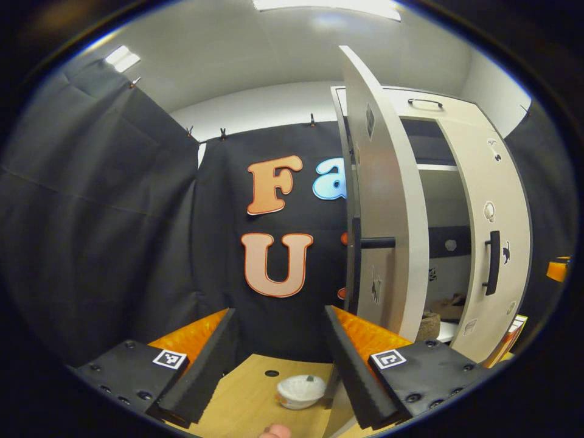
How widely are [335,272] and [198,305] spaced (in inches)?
26.10

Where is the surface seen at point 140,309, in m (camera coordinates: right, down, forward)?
(-0.535, 0.369, 0.462)

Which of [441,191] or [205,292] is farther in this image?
[205,292]

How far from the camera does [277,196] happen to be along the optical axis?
35.02 inches

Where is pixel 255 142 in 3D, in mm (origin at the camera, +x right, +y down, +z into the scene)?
(-199, -491, 1011)

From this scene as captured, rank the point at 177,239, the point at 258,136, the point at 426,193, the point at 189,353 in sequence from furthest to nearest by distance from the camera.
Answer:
the point at 258,136 > the point at 177,239 > the point at 426,193 > the point at 189,353

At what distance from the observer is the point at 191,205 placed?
863 millimetres

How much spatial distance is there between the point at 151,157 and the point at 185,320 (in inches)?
31.76

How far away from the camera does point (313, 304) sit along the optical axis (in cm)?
78.4

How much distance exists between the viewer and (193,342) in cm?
7.9

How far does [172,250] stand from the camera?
28.04 inches

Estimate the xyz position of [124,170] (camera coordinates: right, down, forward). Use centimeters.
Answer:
(-55.9, -19.1, 45.5)

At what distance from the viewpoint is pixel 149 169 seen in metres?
0.59

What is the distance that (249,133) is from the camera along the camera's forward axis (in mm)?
1047

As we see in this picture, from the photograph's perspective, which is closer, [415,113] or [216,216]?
[415,113]

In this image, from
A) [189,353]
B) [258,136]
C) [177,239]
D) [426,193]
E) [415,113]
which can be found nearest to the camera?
[189,353]

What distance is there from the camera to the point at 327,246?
2.682ft

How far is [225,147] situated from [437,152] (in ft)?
3.44

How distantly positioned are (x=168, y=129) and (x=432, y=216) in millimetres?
1131

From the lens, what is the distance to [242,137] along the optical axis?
3.430 feet

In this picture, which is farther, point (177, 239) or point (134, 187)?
point (177, 239)

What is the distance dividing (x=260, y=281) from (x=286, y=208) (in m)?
0.40

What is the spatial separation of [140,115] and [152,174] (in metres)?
0.29
